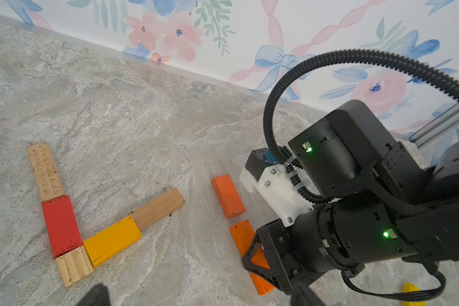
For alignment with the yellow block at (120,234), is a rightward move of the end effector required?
No.

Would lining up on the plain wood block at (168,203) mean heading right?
No.

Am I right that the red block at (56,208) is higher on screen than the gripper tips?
Yes.

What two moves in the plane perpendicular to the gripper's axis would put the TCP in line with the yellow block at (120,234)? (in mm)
Left by 96 mm, then down by 146 mm.

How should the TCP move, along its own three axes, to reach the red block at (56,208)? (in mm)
Left by 166 mm, then down by 114 mm, then forward by 180 mm.

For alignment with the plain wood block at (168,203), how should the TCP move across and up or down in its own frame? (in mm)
Left by 45 mm, then down by 146 mm.

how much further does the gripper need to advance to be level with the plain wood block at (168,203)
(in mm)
227 mm.

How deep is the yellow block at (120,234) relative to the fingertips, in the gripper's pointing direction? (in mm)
174 mm.

